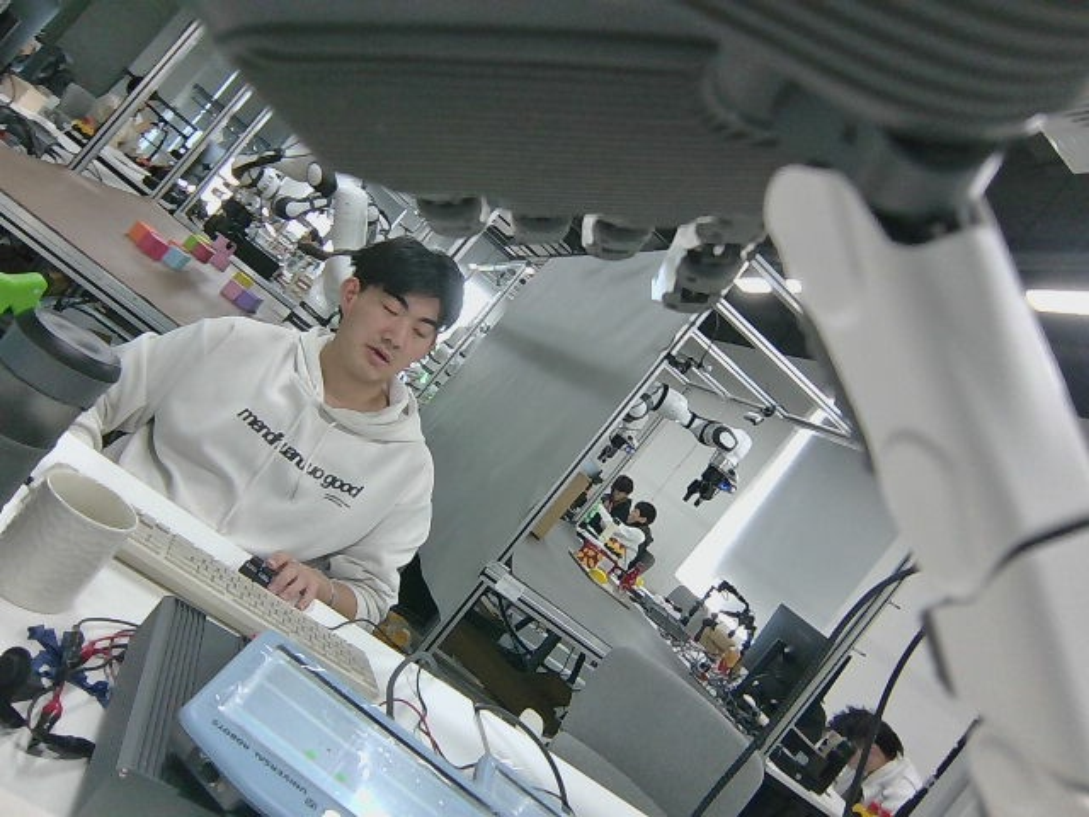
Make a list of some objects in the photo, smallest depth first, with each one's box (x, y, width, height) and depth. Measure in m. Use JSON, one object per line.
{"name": "dark gray tumbler", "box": [0, 310, 121, 196], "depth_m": 0.527}
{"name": "blue clear plastic case", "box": [179, 631, 328, 186], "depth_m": 0.585}
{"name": "white ribbed mug", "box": [0, 468, 138, 145], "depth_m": 0.642}
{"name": "white keyboard", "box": [117, 512, 266, 191], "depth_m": 0.845}
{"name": "gray chair", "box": [551, 647, 213, 170], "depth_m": 1.800}

